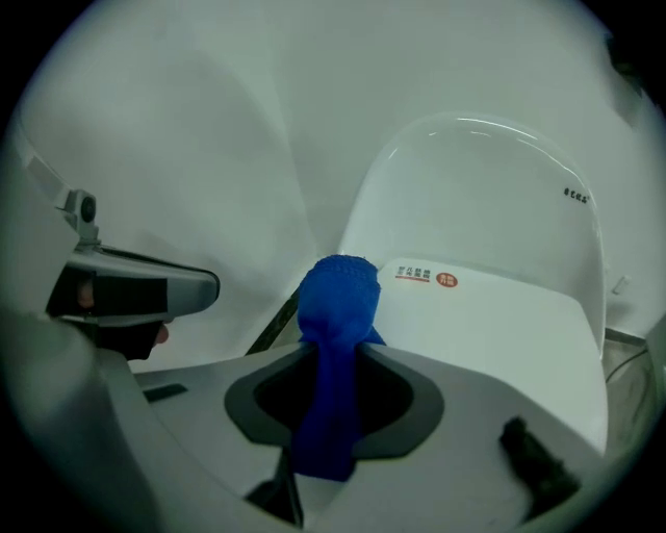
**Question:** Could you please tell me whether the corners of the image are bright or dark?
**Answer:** The corners of the image are dark.

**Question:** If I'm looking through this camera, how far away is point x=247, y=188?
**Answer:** 405mm

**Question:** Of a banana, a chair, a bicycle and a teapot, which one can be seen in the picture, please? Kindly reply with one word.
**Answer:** Chair

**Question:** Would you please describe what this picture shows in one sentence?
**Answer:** A wide-angle view shows a piece of blue fabric at a dark-edged gripper, with a white chair bearing red and black printing behind it and pale walls around.

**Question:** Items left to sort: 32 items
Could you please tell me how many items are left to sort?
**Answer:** There are 32 items left to sort.

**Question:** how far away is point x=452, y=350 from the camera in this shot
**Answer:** 101mm

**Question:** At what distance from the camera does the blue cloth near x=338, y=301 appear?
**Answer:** 101mm

